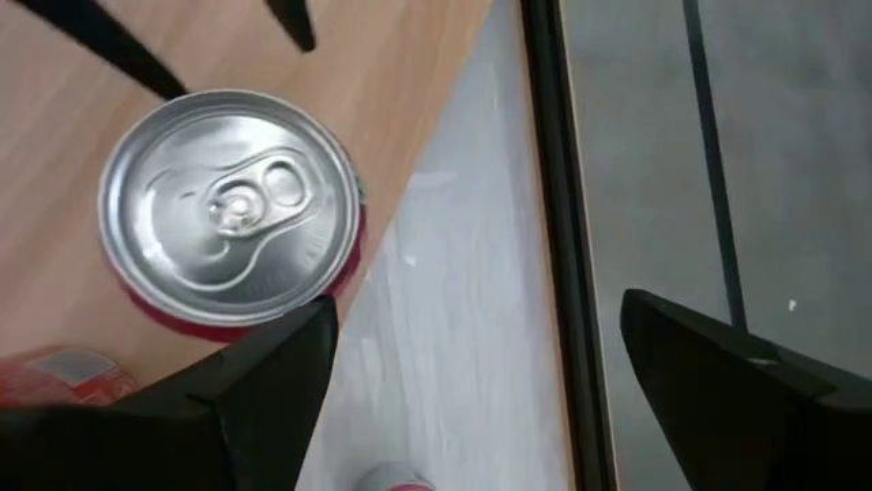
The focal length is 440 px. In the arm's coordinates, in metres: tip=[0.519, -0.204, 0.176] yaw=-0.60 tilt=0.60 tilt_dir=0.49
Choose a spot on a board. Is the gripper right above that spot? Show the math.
Board: at (395, 82)
Where the gripper would land: (365, 319)
Gap right in the image ≈ 0.003 m
Gap up in the image ≈ 0.130 m
Image right, in the arm's axes = (cos(yaw), sin(yaw)) = (cos(-0.60), sin(-0.60)) = (0.825, -0.565)
Image up, in the arm's axes = (-sin(yaw), cos(yaw)) = (0.565, 0.825)
Move = gap right * image right + gap up * image up = 0.003 * (0.825, -0.565) + 0.130 * (0.565, 0.825) = (0.076, 0.106) m
New position = tip + move = (0.519, -0.204) + (0.076, 0.106) = (0.595, -0.098) m
Length of the move = sqrt(0.076^2 + 0.106^2) = 0.130 m
Lined up (within 0.02 m)? 0.130 >= 0.02, so no
